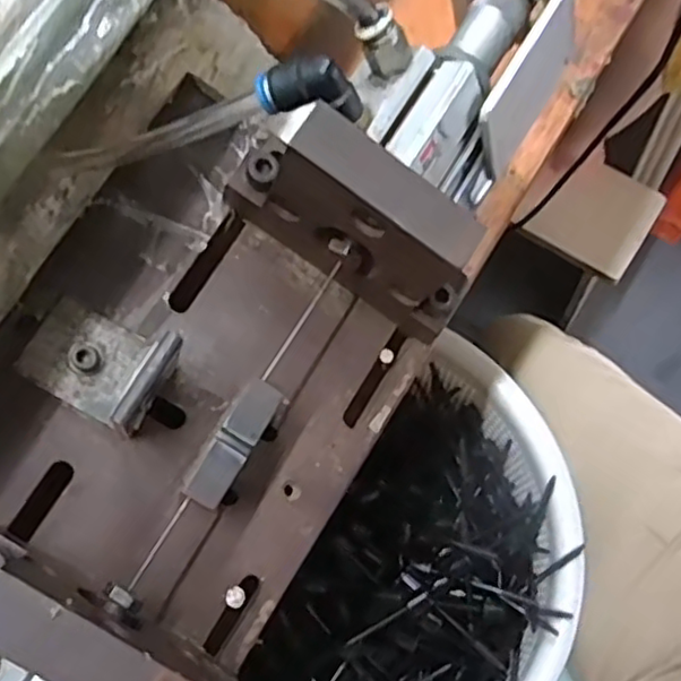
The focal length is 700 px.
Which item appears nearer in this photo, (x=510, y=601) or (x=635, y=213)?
(x=510, y=601)

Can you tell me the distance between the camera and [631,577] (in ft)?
1.41

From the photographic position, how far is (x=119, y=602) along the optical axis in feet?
0.73

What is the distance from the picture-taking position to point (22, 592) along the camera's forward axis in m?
0.18

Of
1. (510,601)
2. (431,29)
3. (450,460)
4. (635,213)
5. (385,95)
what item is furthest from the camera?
(635,213)

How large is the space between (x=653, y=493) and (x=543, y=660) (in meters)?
0.13

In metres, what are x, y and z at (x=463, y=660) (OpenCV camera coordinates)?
(0.083, 0.217, 0.447)

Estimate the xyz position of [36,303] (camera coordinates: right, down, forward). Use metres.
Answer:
(-0.116, -0.012, 0.271)

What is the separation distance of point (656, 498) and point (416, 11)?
1.056 ft

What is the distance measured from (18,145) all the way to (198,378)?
10.5 centimetres

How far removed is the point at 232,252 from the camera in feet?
0.97

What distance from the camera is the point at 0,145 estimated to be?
0.21 metres

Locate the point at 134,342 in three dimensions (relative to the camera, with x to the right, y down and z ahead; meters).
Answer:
(-0.080, 0.003, 0.273)

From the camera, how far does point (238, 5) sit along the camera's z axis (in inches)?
15.75

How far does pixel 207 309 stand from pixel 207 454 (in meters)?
0.07

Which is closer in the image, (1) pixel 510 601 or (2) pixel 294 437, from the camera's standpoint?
(2) pixel 294 437

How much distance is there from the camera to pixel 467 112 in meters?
0.27

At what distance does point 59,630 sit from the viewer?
18.6 cm

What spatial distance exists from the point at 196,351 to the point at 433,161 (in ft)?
0.38

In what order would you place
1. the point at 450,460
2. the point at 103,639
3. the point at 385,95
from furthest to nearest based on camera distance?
the point at 450,460 → the point at 385,95 → the point at 103,639

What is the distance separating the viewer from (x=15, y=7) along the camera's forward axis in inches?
8.10

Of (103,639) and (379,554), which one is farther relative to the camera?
(379,554)

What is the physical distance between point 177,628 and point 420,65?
0.23 metres
